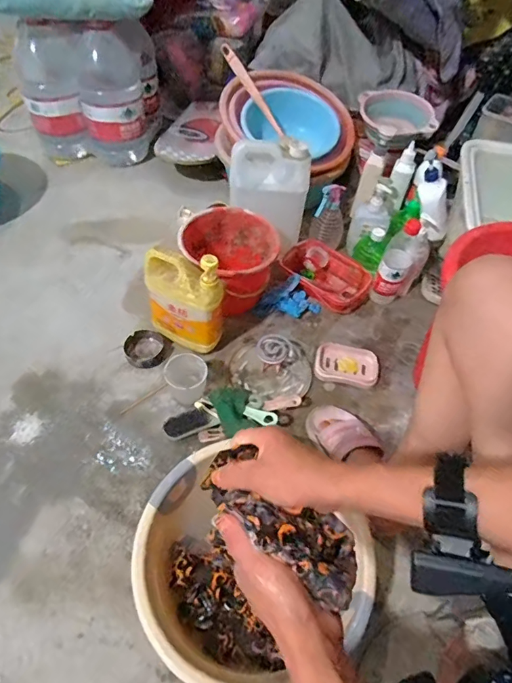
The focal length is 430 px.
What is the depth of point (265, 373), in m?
0.849
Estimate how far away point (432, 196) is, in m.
0.969
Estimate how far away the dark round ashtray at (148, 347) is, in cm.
89.5
